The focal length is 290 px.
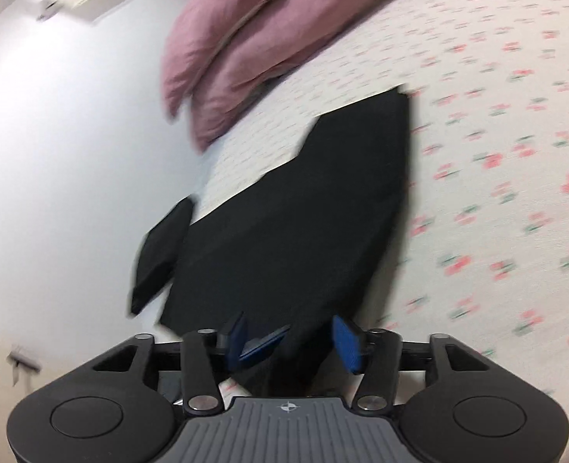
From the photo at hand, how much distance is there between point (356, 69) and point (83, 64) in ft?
5.529

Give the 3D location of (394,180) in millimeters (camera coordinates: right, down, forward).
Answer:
(84, -40, 206)

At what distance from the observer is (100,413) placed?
0.043 meters

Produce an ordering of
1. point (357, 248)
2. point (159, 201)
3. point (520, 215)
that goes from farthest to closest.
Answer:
point (159, 201) > point (357, 248) > point (520, 215)

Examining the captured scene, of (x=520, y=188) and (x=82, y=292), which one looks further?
(x=82, y=292)

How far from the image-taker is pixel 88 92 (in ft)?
3.876

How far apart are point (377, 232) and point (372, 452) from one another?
6.63 inches

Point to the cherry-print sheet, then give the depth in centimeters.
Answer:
(500, 208), 13.2 centimeters

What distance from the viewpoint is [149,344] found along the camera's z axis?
0.080 meters

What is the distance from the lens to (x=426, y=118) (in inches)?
8.35

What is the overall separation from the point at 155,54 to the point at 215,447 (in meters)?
1.931

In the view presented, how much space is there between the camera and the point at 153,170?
1356 millimetres

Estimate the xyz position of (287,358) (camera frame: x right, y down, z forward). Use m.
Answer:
(0.002, 0.066, 0.141)

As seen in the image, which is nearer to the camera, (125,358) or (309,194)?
(125,358)

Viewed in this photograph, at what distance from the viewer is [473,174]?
15.6 centimetres

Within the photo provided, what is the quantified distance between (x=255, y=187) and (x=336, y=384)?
30.6 centimetres

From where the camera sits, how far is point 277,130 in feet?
1.672

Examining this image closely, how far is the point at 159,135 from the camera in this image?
1383mm
